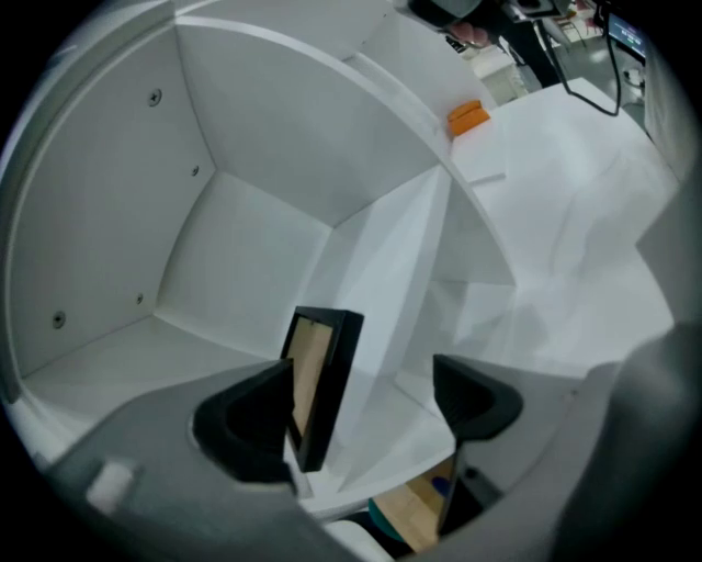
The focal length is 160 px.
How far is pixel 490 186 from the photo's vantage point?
315mm

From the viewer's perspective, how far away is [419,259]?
8.7cm

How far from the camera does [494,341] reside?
214 mm

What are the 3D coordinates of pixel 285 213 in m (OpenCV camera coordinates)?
(-0.119, -0.112, 0.256)

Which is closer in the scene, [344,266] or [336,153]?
[336,153]

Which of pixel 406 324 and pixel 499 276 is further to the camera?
pixel 499 276

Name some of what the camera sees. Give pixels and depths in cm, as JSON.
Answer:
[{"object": "shelf", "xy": [219, 242], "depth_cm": 21.2}]

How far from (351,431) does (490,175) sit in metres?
0.543

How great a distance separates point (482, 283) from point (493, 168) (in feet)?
1.052

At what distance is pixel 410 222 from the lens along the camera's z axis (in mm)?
103

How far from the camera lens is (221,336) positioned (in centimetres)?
21.4

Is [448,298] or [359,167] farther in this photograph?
[448,298]

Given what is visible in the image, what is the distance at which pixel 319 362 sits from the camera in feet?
0.368

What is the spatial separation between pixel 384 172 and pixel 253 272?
23.3 centimetres

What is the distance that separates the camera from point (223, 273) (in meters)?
0.217

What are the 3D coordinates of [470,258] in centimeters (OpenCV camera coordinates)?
(16.1, -3.0, 20.7)

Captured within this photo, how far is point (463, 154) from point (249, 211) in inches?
25.19

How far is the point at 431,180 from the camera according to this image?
0.326 feet
